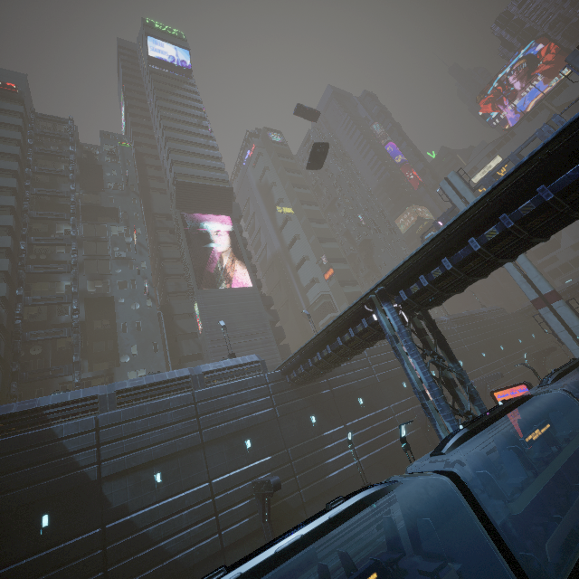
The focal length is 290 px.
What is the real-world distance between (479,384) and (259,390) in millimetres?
28355

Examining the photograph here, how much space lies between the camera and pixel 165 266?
1667 inches

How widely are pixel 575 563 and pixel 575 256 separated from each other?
318 feet

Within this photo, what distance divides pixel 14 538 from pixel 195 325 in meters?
26.2

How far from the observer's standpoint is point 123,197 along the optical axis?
144ft

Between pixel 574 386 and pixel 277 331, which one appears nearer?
pixel 574 386

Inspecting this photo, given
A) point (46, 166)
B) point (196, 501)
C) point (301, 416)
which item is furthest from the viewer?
point (46, 166)

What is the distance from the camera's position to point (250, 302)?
4175 cm

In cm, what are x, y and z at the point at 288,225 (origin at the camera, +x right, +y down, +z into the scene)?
(-33, -1545, 7012)

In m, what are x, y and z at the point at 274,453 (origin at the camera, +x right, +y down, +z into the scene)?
(-1.14, 12.55, 22.12)

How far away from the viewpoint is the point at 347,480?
23.2 meters

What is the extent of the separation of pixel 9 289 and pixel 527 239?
41599 millimetres

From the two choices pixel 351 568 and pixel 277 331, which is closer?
pixel 351 568

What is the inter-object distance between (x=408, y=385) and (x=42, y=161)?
5695 centimetres

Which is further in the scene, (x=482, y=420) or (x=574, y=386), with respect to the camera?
(x=574, y=386)

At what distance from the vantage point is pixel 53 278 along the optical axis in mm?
33531

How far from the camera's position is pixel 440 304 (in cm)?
1548

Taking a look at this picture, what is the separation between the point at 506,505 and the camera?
771 cm

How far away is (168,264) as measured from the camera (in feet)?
142

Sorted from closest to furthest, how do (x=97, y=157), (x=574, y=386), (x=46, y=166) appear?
(x=574, y=386), (x=46, y=166), (x=97, y=157)

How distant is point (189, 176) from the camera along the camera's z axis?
46156mm

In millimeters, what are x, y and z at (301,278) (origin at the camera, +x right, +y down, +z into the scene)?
(2813, -2605, 66688)

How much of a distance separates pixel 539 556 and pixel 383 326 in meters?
9.69
